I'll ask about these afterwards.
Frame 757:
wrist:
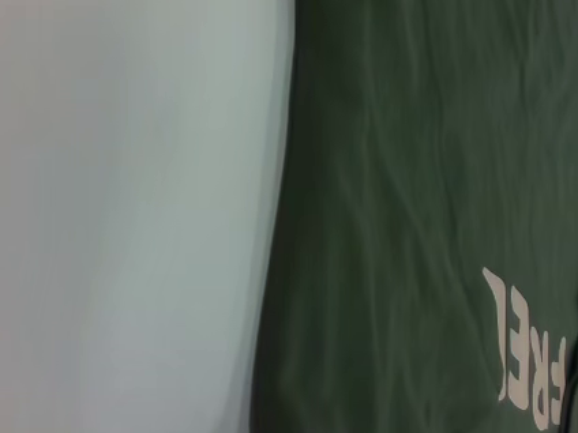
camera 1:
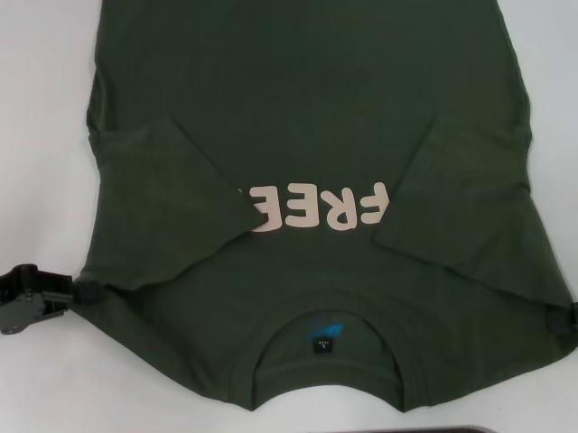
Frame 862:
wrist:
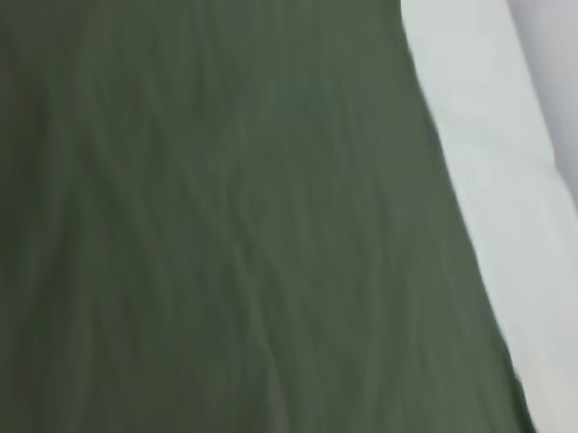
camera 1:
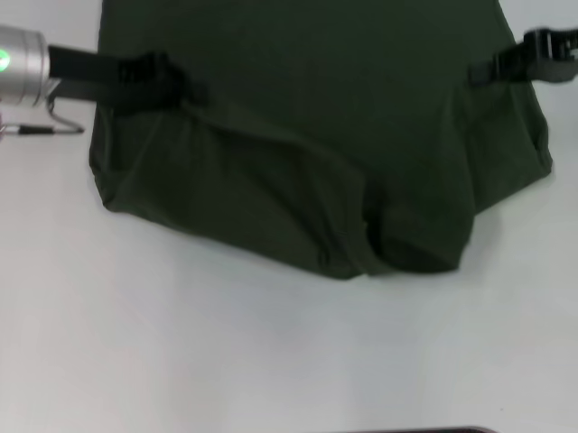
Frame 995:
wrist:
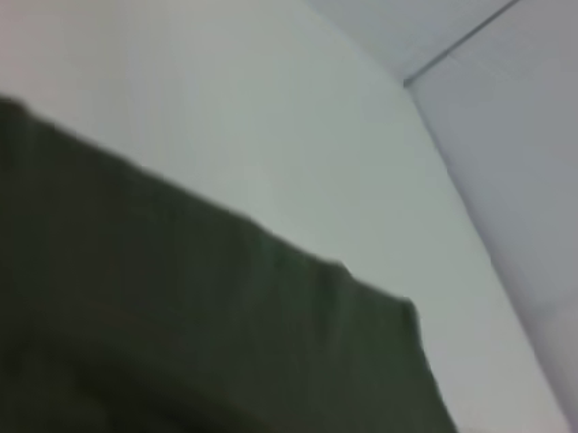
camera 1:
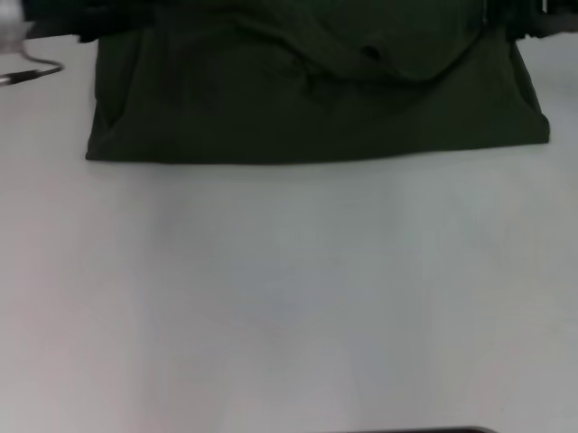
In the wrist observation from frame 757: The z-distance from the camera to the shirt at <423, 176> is 282 millimetres.
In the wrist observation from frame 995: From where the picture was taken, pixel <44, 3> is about 492 millimetres away.
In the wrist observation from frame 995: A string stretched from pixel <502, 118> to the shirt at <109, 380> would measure 788 millimetres.
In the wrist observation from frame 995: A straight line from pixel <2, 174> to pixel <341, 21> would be 700 millimetres long.
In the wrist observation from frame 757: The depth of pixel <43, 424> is 132 millimetres.
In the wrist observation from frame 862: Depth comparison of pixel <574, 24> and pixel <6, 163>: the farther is pixel <574, 24>.
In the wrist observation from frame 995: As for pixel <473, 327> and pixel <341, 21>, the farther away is pixel <341, 21>.
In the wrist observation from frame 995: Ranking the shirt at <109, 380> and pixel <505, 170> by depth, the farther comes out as pixel <505, 170>.
